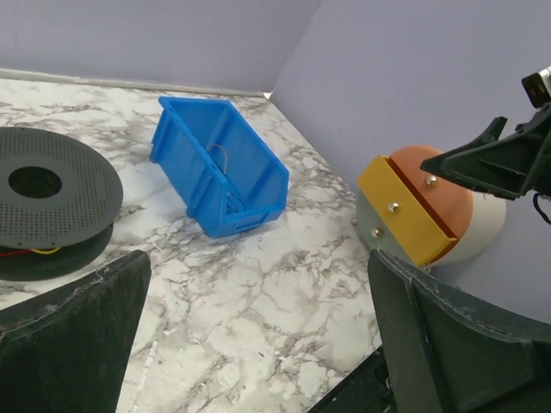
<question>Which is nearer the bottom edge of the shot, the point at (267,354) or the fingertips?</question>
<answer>The point at (267,354) is closer to the bottom edge than the fingertips.</answer>
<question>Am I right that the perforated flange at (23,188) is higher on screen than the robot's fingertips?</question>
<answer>Yes.</answer>
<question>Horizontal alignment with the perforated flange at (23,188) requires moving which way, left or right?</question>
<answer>For the perforated flange at (23,188), it's left.</answer>
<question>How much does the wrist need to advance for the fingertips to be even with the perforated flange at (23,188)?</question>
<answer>Roughly 9.3 in.</answer>
